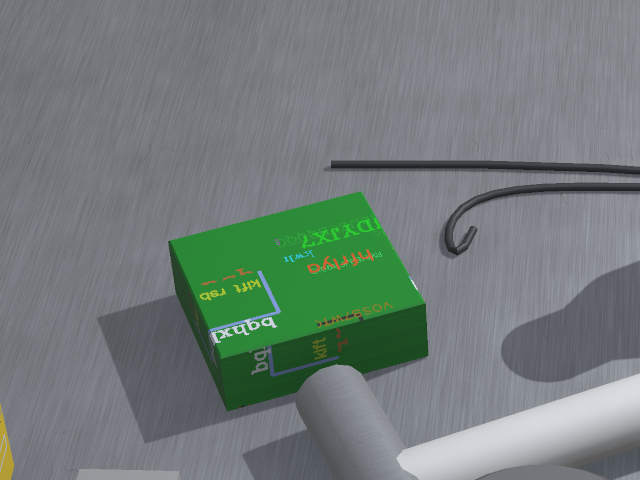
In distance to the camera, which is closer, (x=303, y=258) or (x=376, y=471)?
(x=376, y=471)

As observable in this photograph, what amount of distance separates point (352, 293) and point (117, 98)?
0.673ft

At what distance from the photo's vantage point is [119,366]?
0.84m

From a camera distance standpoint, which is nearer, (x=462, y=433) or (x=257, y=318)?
(x=462, y=433)

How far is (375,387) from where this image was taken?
2.695ft

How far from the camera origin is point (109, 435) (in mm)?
812

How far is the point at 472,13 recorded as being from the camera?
1.01 metres

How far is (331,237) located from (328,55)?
16.7 centimetres

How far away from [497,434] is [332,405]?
60 mm

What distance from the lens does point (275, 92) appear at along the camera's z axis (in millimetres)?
974

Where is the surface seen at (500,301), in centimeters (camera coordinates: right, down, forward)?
(7.0, 2.4, 85.4)

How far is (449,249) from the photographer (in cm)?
87.7

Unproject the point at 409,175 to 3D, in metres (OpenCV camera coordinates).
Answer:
(0.037, -0.027, 0.920)

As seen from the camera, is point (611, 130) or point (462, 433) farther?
point (611, 130)

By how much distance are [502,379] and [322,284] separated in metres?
0.08

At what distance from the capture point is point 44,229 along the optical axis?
91.0 centimetres

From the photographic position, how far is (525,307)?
850 mm
